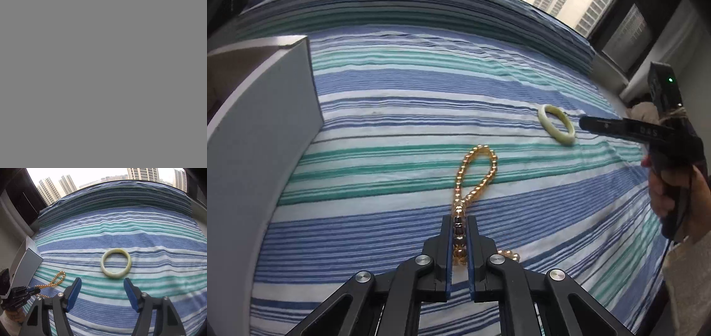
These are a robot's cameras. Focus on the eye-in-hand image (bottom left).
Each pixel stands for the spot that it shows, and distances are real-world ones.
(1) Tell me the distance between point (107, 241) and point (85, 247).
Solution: Approximately 7.4 centimeters.
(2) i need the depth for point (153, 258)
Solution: Approximately 17.6 centimeters.
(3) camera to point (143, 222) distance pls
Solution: Approximately 25.0 centimeters.
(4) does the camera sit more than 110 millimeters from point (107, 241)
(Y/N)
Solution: Y.
